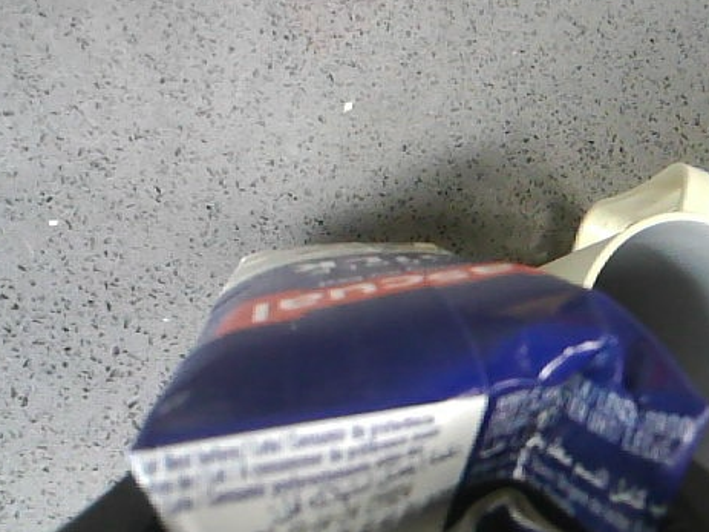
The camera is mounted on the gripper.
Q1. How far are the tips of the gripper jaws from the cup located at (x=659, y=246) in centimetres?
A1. Straight-line range from the fingertips to the cup: 17.1 centimeters.

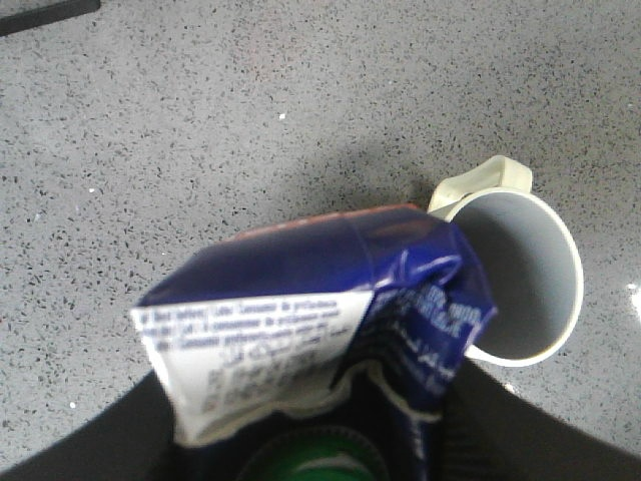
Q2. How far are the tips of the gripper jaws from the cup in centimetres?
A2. Straight-line range from the fingertips to the cup: 18.6 centimeters.

